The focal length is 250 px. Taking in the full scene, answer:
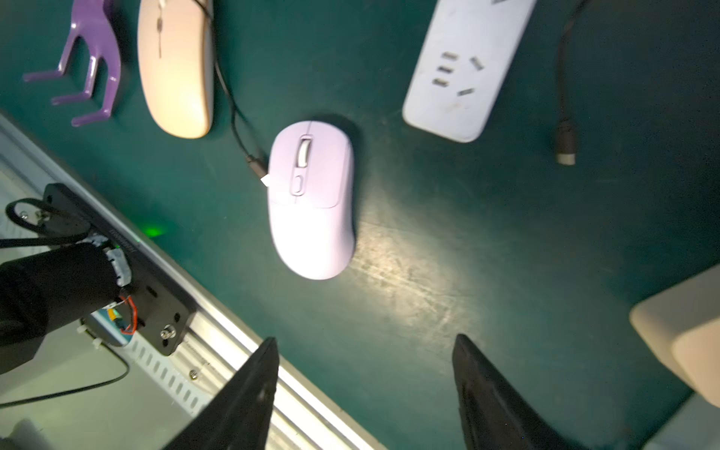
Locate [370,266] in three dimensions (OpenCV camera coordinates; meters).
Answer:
(0.008, 0.039, 0.195)

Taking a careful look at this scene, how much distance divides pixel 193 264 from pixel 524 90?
0.29 m

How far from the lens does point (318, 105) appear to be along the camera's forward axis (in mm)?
184

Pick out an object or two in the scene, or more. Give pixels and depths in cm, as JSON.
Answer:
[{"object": "lilac mouse", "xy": [311, 202], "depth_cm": 16.4}]

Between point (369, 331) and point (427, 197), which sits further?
point (369, 331)

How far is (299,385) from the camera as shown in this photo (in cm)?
23.1

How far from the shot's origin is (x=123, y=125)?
0.759ft

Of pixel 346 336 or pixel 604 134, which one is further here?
pixel 346 336

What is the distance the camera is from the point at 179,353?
0.26 meters

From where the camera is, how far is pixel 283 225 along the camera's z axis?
0.559ft

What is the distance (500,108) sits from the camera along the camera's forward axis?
15.7 cm

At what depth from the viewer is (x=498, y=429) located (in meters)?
0.06

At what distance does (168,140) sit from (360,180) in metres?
0.18

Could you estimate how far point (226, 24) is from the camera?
7.53 inches

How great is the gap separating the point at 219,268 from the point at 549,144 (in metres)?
0.27

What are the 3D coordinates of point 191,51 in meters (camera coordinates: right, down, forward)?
(-0.121, -0.107, 0.180)

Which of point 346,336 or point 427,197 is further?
point 346,336

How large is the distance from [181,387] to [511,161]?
0.37m
